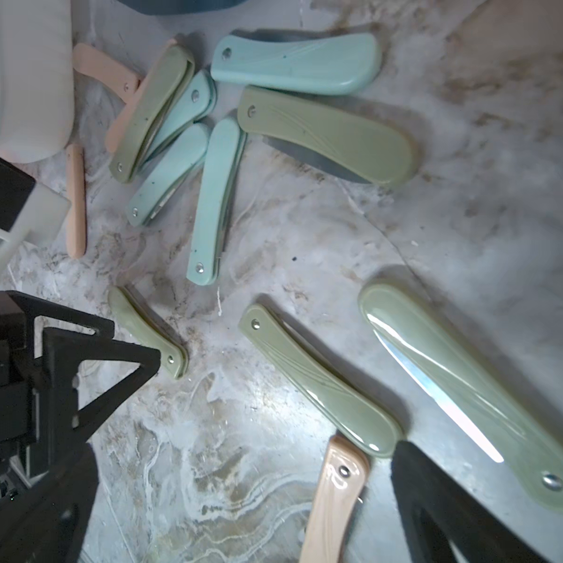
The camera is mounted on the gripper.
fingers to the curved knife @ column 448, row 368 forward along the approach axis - 35 mm
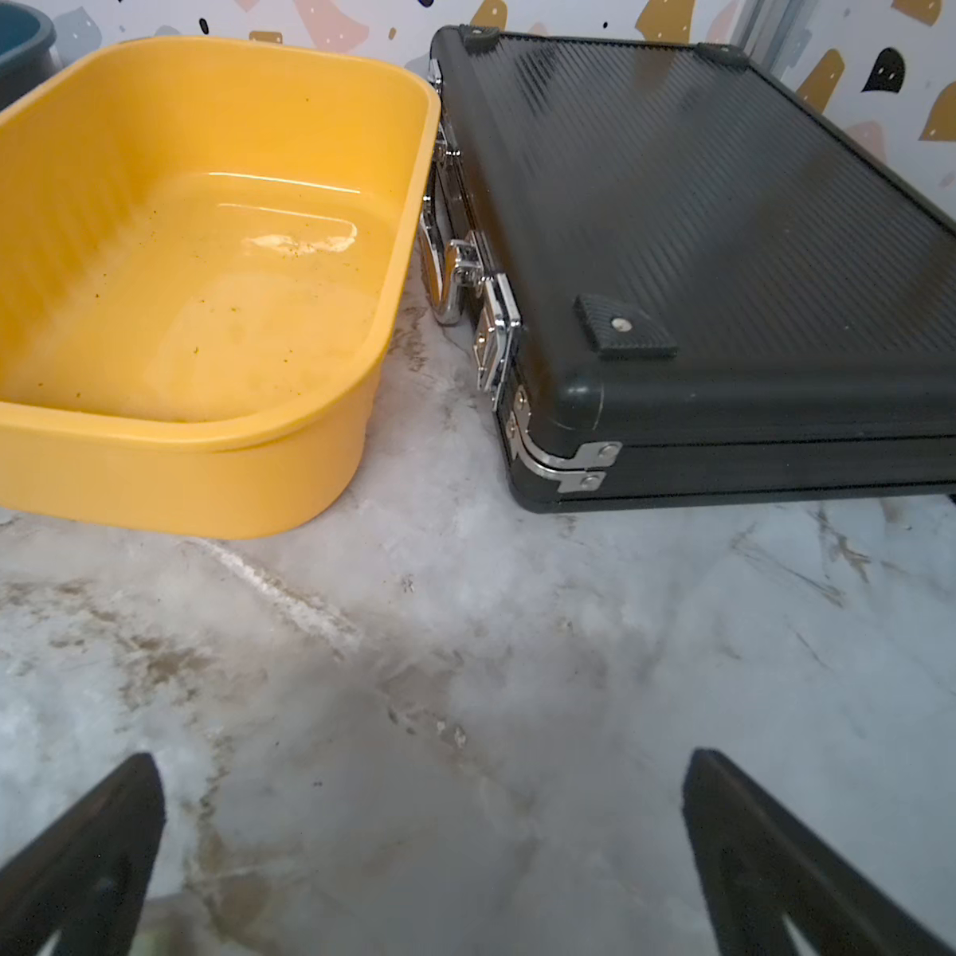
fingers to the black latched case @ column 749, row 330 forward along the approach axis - 111 mm
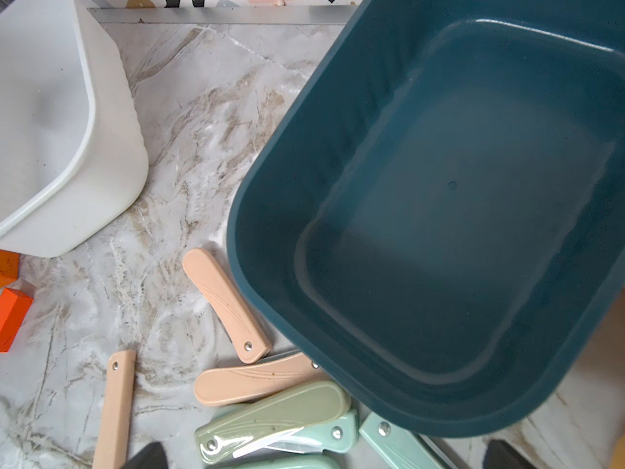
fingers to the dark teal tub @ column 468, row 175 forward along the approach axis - 143 mm
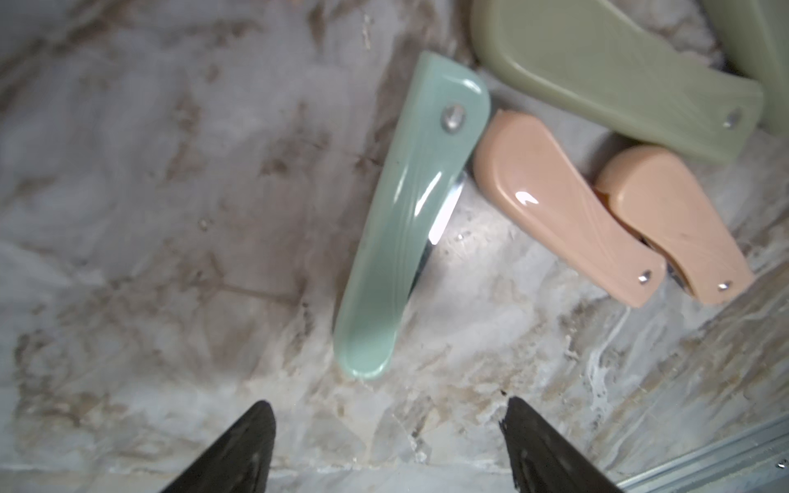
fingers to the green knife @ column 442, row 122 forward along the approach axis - 19 mm
